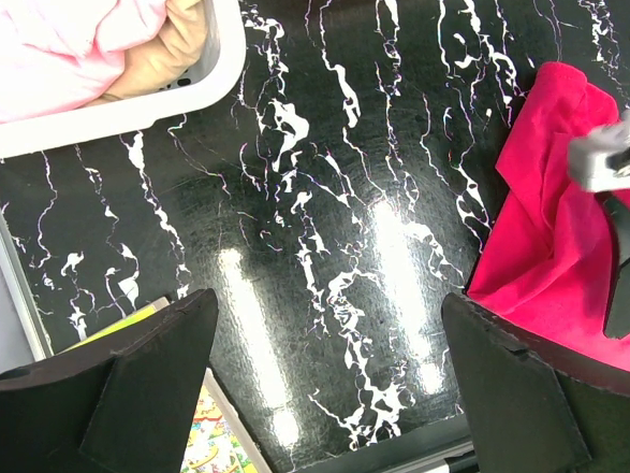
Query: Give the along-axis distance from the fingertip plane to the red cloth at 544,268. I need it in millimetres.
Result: 135 millimetres.
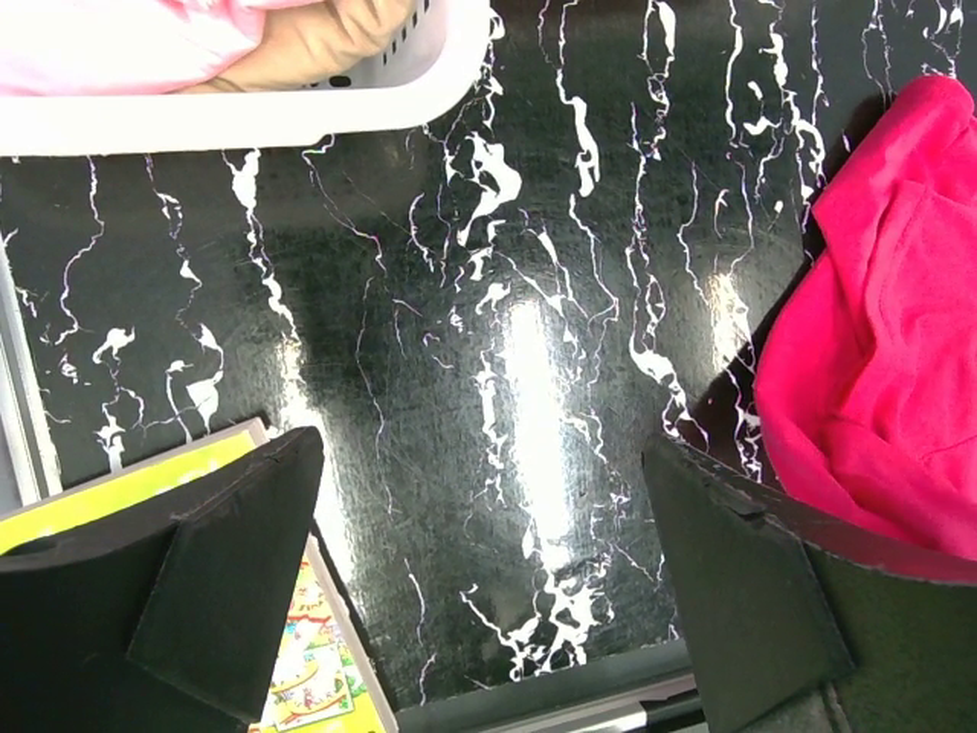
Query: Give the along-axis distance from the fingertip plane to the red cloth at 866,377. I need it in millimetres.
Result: 142 millimetres.
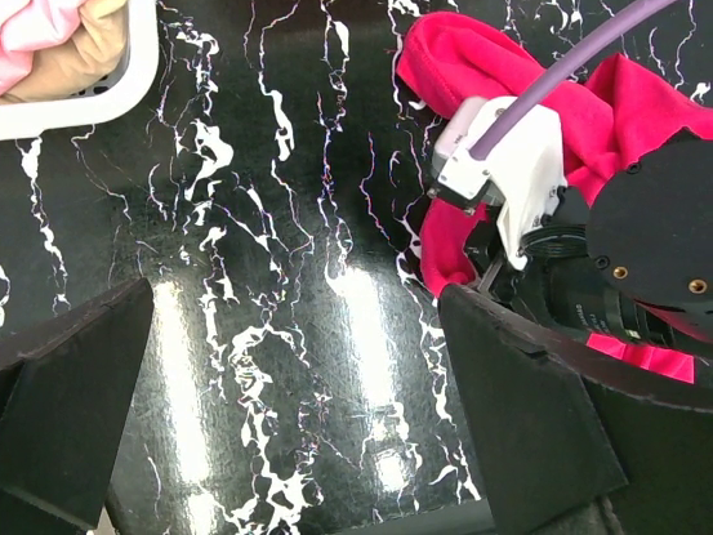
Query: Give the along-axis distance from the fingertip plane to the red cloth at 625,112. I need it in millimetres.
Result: 212 millimetres.
